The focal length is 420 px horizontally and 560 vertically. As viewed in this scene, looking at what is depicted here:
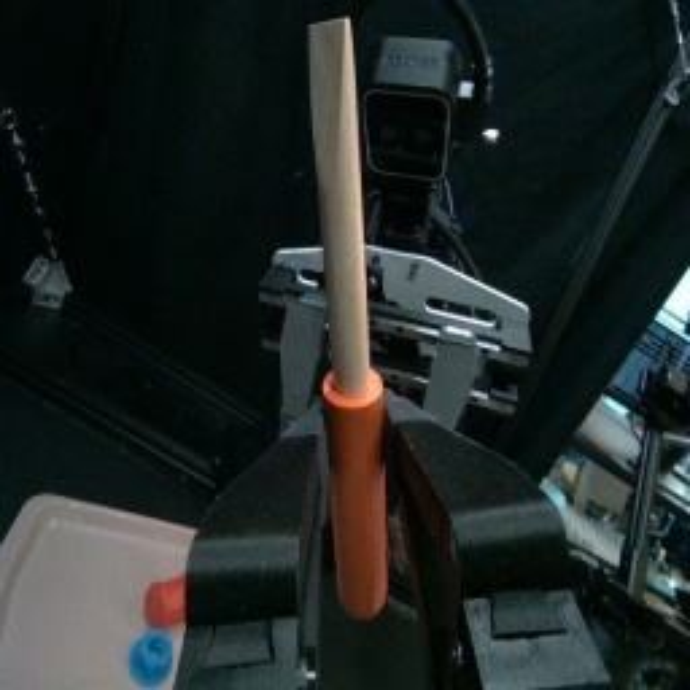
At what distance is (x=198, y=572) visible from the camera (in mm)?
70

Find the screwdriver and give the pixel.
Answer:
(354, 499)

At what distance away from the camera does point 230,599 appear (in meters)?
0.070

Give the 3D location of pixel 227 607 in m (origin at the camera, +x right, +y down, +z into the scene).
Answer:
(-0.020, 0.032, 0.070)

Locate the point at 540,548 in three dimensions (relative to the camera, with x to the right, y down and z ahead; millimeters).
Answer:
(33, 26, 72)

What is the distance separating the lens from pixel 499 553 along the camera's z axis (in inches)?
2.82

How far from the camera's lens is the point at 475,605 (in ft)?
0.235

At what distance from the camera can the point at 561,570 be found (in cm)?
7.2

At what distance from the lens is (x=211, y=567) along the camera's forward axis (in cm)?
7.1

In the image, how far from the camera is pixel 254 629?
7.0cm

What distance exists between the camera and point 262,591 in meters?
0.070
